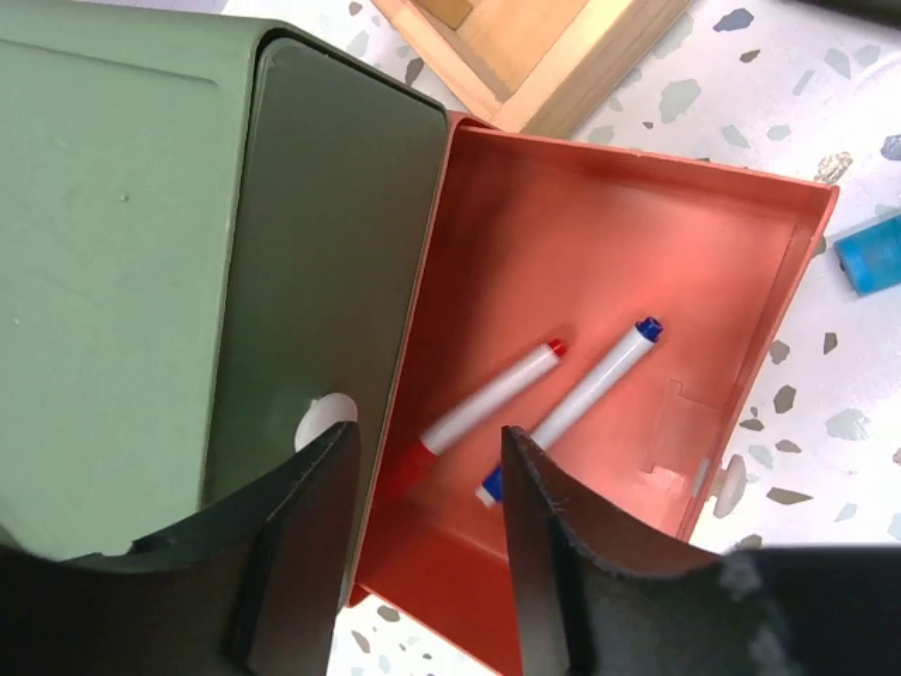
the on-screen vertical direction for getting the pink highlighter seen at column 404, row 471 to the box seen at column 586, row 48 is up
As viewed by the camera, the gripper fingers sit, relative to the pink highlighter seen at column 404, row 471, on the right.
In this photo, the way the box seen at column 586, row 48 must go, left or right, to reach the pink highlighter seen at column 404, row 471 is left.
